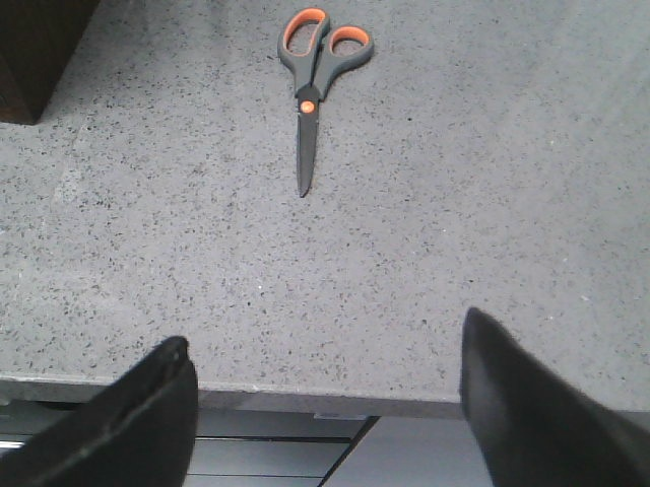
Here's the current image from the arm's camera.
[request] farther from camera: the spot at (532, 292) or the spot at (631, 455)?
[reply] spot at (532, 292)
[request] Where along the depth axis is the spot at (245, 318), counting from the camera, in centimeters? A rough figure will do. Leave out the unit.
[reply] 28
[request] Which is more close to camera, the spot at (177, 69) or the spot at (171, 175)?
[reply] spot at (171, 175)
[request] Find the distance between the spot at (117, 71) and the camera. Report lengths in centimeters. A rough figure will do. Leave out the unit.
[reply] 38
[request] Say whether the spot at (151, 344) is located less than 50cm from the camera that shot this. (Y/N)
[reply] Y
